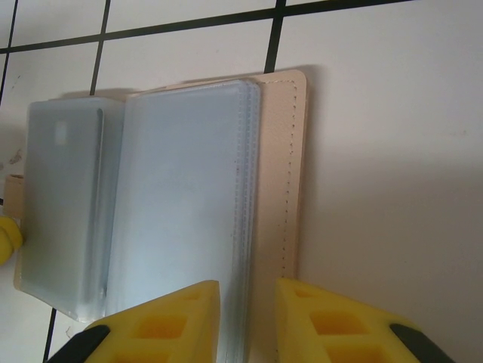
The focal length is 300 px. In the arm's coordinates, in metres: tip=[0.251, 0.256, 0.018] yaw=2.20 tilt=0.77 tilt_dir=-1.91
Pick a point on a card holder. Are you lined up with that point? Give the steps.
Card holder: pixel (189, 189)
Where the gripper would land if lowered vertically: (251, 293)
Error right in the picture ≈ -0.022 m
Error up in the picture ≈ 0.034 m
Picture right, in the arm's axes = (cos(yaw), sin(yaw)) = (cos(2.20), sin(2.20)) = (-0.589, 0.808)
Picture up, in the arm's axes = (-sin(yaw), cos(yaw)) = (-0.808, -0.589)
Move = error right × picture right + error up × picture up = -0.022 × (-0.589, 0.808) + 0.034 × (-0.808, -0.589) = (-0.015, -0.038) m
Target = tip + move = (0.251, 0.256) + (-0.015, -0.038) = (0.236, 0.218) m
Length of the move = √((-0.015)² + (-0.038)²) = 0.041 m
Lined up (within 0.02 m)? 0.041 ≥ 0.02, so no
